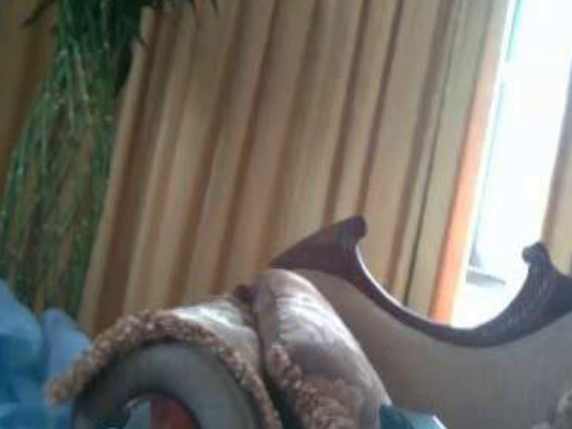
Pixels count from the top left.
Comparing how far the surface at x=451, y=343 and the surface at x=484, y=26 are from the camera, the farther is the surface at x=484, y=26.
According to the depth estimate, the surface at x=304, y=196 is 6.9 feet from the camera.
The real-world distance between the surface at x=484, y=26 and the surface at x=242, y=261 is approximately 4.2 feet.
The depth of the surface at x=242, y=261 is 6.7 feet.
